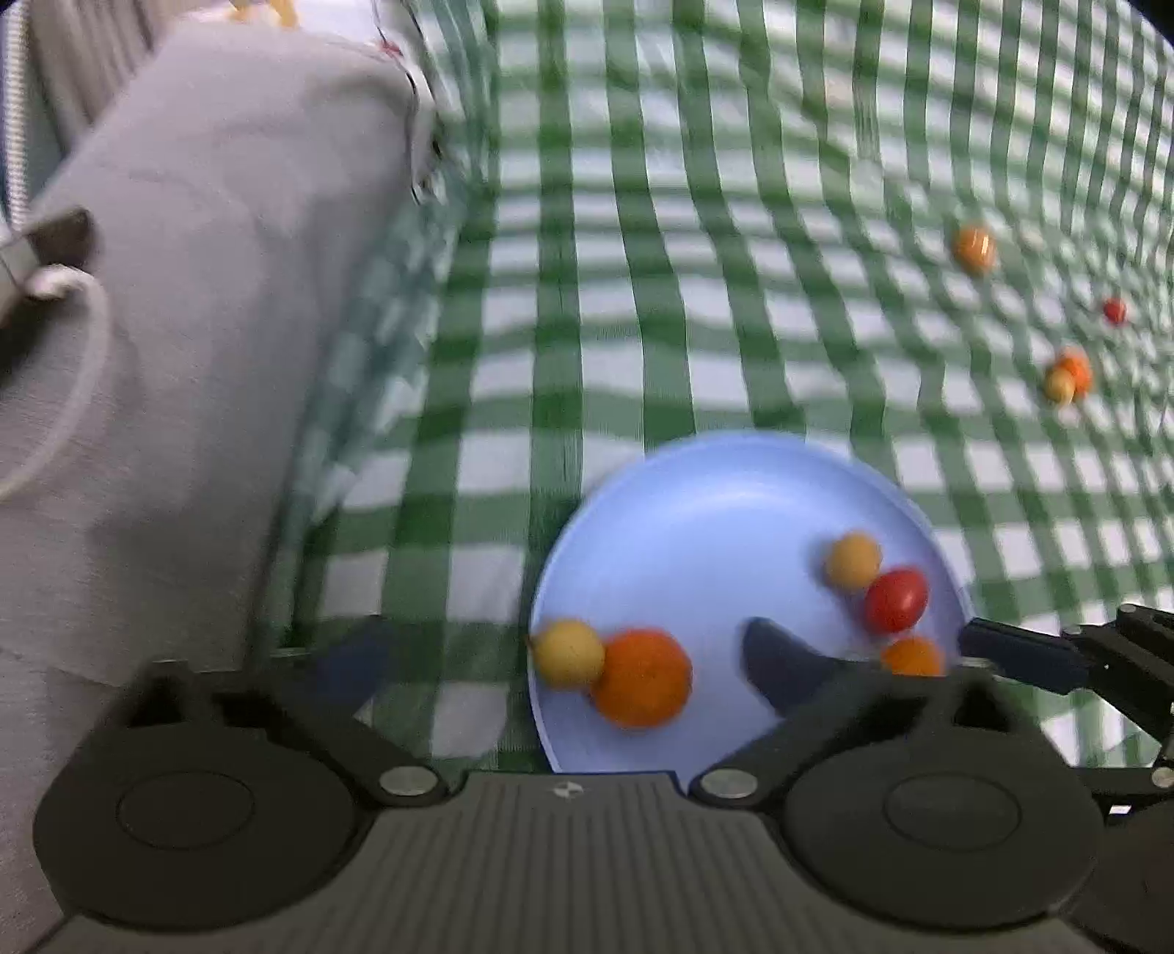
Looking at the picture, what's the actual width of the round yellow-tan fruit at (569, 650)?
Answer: 25 millimetres.
